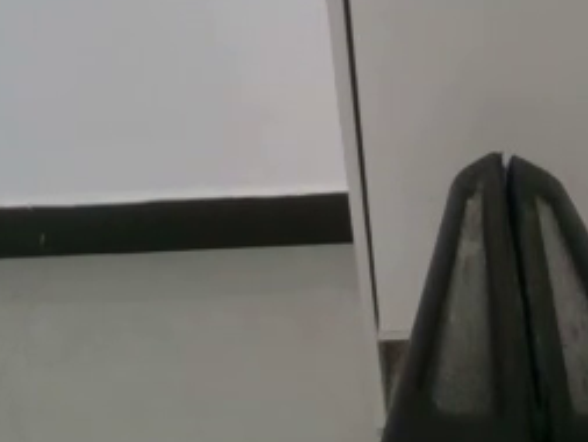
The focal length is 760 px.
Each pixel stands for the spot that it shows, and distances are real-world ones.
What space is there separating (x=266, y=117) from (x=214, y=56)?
0.07 metres

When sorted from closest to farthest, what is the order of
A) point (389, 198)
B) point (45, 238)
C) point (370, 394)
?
point (389, 198) → point (370, 394) → point (45, 238)

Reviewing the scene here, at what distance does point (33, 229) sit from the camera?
0.79 meters

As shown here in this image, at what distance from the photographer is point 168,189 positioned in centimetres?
75.0

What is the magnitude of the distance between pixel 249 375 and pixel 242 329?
2.00 inches

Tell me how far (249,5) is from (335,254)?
0.831ft

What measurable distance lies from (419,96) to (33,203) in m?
0.49

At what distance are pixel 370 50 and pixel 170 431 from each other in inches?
15.51

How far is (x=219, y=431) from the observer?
0.64m

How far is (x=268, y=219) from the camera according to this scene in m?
0.75

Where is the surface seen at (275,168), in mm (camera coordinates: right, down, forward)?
(-14, -49, 725)

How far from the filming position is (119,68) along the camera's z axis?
2.200ft

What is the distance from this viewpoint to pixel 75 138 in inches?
28.42

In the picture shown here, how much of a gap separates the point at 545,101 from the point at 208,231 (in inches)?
17.41

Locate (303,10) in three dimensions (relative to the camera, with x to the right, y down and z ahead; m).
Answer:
(0.010, -0.167, 0.619)

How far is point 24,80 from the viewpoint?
68.8cm

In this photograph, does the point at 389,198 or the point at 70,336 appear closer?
the point at 389,198

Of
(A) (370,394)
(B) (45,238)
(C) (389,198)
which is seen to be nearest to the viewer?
(C) (389,198)

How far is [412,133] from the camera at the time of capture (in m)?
0.40

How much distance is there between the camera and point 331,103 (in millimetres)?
672

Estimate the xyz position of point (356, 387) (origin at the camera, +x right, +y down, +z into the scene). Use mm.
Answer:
(54, 137, 641)

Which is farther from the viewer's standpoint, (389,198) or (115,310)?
(115,310)
